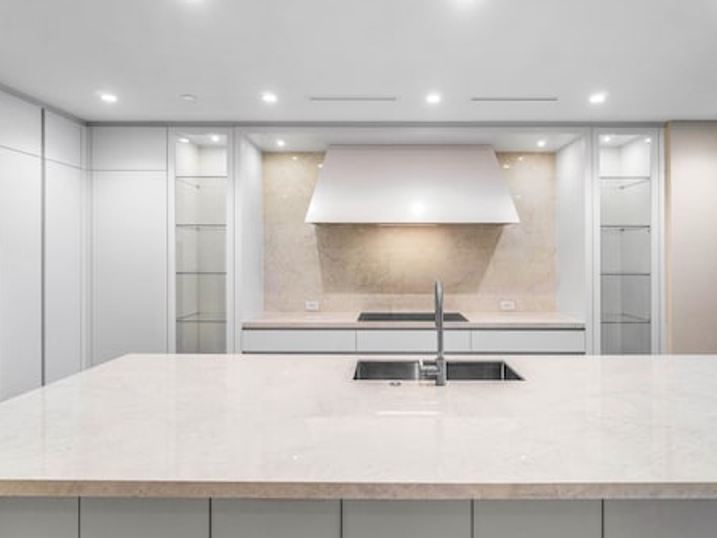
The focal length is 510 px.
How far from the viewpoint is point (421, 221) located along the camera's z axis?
386 cm

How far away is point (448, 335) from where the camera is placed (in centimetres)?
387

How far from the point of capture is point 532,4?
2003 mm

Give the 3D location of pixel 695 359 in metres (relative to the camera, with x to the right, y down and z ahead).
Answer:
(1.48, 0.39, 2.17)

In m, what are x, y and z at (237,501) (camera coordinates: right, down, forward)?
(-0.28, 0.54, 1.21)

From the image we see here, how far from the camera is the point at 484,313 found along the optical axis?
174 inches

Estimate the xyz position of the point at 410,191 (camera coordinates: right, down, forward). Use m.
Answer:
(0.41, -0.61, 3.97)

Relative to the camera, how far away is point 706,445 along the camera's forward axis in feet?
3.81

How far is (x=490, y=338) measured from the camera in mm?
3835

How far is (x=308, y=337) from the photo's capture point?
3884mm

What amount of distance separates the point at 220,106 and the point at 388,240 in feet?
5.85

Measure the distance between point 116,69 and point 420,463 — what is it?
2739 mm

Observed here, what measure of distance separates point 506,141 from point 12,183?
137 inches

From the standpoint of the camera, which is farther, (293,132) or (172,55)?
(293,132)

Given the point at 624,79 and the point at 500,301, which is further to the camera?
the point at 500,301

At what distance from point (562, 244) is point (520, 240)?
1.15ft

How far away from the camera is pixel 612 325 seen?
12.7 ft

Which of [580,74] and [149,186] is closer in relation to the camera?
[580,74]

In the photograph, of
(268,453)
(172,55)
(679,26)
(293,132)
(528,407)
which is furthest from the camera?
(293,132)

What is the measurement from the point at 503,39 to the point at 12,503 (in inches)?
97.0

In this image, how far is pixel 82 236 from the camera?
3939 mm

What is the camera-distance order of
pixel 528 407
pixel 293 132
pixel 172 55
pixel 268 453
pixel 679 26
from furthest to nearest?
pixel 293 132 > pixel 172 55 > pixel 679 26 > pixel 528 407 > pixel 268 453

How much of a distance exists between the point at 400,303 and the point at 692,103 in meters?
2.63
